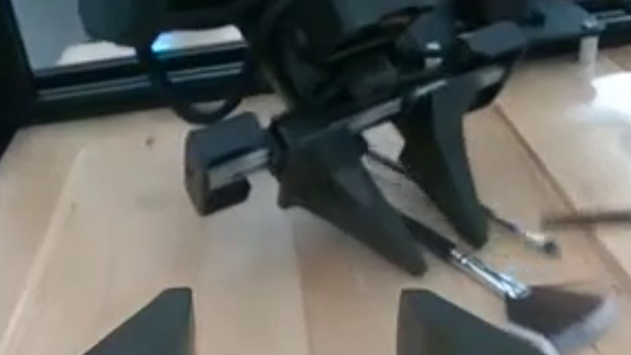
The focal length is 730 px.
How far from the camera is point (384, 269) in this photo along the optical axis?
33.8cm

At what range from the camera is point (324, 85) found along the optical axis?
0.333 m

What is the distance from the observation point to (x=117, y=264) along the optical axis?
14.14 inches

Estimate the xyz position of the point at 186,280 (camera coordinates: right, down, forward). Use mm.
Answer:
(-63, 50, 343)

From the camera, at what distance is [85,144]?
49.0 cm

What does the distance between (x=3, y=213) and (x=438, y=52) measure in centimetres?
26.5

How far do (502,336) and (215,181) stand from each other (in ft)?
0.846

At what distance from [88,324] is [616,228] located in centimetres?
24.8

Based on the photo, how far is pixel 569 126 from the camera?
1.459ft

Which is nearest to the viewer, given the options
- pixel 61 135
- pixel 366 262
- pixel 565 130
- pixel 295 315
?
pixel 295 315

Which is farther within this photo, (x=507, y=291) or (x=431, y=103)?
(x=431, y=103)

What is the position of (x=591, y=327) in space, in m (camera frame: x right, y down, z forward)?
(0.108, 0.059, 0.296)

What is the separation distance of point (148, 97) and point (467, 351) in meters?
0.469

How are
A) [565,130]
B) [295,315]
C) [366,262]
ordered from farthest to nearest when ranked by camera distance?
[565,130], [366,262], [295,315]

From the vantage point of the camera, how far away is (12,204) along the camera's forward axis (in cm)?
42.6

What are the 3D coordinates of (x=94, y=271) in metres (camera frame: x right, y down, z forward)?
(-0.113, 0.048, 0.357)

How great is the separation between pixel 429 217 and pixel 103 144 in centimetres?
23.7

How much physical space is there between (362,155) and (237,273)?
0.267 feet

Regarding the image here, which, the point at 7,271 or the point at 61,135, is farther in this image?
the point at 61,135

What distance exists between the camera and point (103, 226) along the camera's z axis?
39.3 cm

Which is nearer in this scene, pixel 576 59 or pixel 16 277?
pixel 16 277

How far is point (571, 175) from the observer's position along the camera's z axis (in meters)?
0.397

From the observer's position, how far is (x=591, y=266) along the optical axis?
32.8 centimetres
